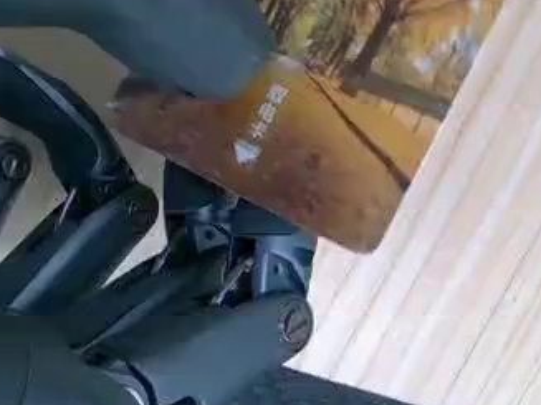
How far from the camera would you say the spot at (x=391, y=288) is? Roughly is fine.
It's roughly 15 centimeters from the lens.

Depth estimate for the spot at (x=490, y=171), please. Roughly is fine.
14 centimeters from the camera.

How far would I have to move to get from the spot at (x=391, y=288) to the spot at (x=490, y=171) in a straight line? Roughly is fine.
That's roughly 3 centimeters.

What depth does the camera see the spot at (x=457, y=303) at? Roughly is fine.
Close to 16 centimeters.

What's the depth of the spot at (x=498, y=207) in this frame? Roughly is fine.
Roughly 15 centimeters.

Can you tell how far the spot at (x=411, y=339) is from the camera? Roughly is fine.
Approximately 16 centimeters.

At what distance from the camera does the spot at (x=440, y=253) appear? Roughly is fine.
The depth is 15 centimeters.

What's the z-distance of the spot at (x=502, y=179) from the camera? Roughly is fine.
The spot at (x=502, y=179) sits about 15 centimeters away.

